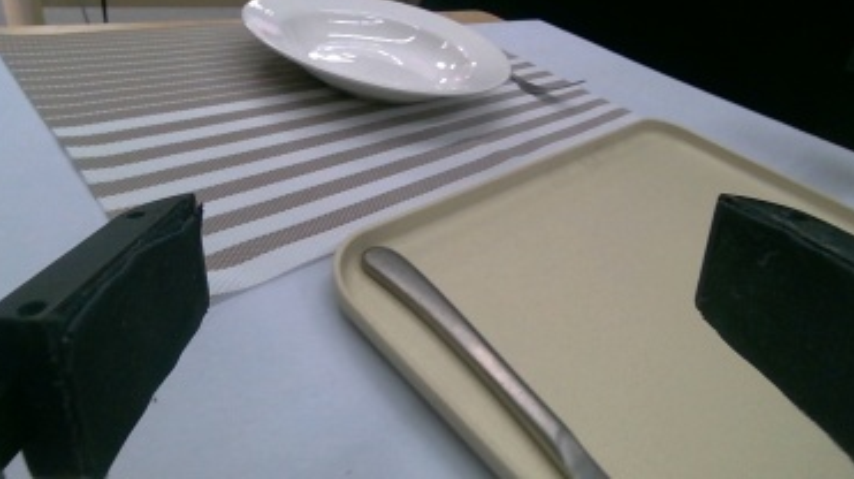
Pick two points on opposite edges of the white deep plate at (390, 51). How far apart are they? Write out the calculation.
Actual span ≈ 19.7 cm
Opposite edges: (245, 22), (506, 74)
Apparent span = √((506 - 245)² + (74 - 22)²) = 266 px
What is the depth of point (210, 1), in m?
1.530
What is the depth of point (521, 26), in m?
0.668
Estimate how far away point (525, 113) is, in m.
0.420
